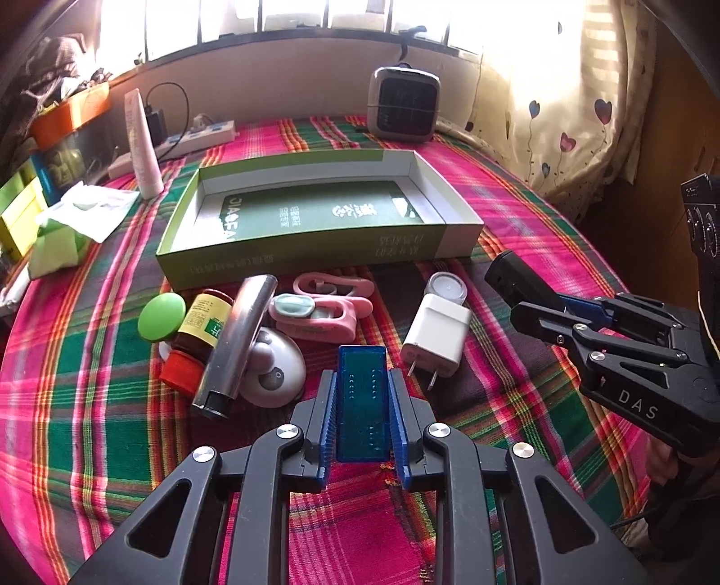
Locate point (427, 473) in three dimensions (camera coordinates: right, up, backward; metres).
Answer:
(0.018, -0.044, -0.062)

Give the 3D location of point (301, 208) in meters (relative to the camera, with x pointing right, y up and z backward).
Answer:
(-0.054, 0.090, -0.242)

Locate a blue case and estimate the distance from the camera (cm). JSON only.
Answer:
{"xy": [362, 383], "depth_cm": 11.5}

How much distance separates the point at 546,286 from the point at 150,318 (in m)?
0.23

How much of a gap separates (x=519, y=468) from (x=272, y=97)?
0.68 meters

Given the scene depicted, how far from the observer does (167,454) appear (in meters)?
0.11

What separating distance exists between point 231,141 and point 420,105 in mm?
326

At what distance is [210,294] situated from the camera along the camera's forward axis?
0.448ft

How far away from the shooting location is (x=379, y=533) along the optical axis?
0.317 ft

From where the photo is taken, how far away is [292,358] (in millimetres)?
137

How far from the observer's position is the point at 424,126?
0.39 meters

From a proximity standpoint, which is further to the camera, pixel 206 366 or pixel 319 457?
pixel 206 366

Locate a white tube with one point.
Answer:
(143, 144)

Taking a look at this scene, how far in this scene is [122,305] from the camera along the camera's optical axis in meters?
0.16

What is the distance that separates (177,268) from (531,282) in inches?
8.95

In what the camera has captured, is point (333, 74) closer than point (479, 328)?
No

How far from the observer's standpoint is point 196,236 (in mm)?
209

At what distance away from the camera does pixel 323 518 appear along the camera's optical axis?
0.328 feet

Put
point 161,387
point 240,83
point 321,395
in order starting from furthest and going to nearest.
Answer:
point 240,83
point 161,387
point 321,395
